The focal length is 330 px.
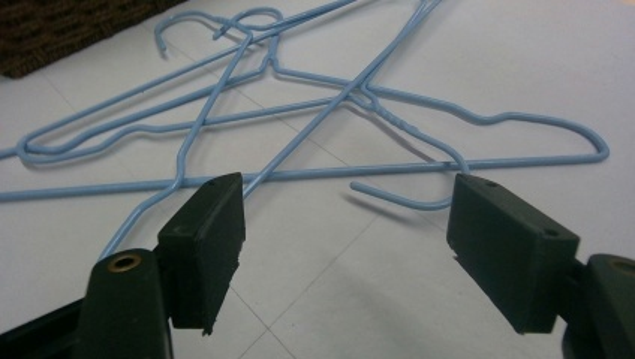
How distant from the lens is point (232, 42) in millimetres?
276

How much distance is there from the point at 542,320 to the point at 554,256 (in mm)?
16

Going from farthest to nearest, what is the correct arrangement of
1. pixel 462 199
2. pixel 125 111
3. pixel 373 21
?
1. pixel 373 21
2. pixel 125 111
3. pixel 462 199

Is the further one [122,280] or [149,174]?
[149,174]

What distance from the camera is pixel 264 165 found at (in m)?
0.196

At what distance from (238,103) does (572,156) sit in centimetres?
21.2

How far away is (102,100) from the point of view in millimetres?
238

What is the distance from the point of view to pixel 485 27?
271 mm

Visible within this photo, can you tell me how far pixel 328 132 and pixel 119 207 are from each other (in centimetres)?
13.1

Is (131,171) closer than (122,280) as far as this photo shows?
No

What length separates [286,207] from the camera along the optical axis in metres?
0.178

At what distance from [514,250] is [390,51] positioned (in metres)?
0.214

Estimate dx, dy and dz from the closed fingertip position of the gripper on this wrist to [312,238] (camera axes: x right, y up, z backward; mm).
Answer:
(-11, -22, -54)

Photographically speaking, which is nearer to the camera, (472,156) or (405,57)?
(472,156)

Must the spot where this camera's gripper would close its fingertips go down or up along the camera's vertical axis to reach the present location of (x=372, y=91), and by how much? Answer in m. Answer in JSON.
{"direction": "up", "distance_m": 0.071}

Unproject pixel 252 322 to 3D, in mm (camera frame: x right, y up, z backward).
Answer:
(-28, -63, -144)

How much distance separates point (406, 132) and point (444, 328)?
0.116 metres

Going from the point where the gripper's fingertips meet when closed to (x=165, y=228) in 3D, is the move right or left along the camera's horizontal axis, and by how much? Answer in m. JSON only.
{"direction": "left", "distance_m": 0.042}

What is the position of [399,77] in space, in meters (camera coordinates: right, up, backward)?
(0.061, 0.076, -0.238)

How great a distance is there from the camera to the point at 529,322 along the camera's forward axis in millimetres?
72

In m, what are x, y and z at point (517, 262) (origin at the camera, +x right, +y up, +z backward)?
(0.046, -0.019, -0.074)

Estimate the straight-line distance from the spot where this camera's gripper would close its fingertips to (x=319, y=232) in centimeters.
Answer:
6.0

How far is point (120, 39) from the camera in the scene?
28.5cm

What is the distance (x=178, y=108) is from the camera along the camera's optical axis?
22.9 cm

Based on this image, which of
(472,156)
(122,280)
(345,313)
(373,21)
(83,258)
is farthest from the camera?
(373,21)

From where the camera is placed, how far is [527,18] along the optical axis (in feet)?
0.904

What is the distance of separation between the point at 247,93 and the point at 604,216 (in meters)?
0.225
